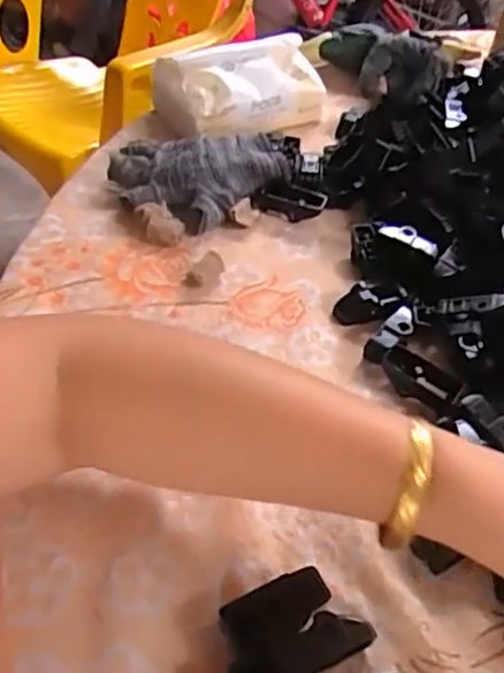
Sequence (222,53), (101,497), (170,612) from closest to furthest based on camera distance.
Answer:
(170,612), (101,497), (222,53)

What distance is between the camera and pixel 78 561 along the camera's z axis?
0.32 m

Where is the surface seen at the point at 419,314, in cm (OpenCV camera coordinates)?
(11.2, -1.5, 43.1)

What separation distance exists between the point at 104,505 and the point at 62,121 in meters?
1.05

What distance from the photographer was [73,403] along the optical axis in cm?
27.1

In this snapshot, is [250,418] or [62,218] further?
[62,218]

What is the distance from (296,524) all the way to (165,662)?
0.09 m

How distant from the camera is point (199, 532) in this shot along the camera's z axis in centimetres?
33.0

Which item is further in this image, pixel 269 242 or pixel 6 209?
pixel 6 209

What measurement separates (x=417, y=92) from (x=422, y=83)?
0.041 feet

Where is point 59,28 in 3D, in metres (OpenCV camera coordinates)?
(-0.600, -0.961, 2.035)

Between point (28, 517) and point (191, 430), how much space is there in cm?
11.6

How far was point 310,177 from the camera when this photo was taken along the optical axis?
1.783ft

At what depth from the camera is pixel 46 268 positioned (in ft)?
1.48

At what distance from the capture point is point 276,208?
512 mm

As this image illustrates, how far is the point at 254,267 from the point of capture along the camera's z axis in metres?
0.47

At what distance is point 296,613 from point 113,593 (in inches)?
3.39

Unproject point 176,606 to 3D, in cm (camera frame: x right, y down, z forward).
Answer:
(-3.5, 12.6, 30.3)

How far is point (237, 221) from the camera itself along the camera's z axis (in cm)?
49.4

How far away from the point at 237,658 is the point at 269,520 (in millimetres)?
75

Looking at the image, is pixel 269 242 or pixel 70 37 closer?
pixel 269 242

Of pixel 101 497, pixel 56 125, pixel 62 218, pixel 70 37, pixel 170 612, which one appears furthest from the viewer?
pixel 70 37

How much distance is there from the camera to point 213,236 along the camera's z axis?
0.49 m
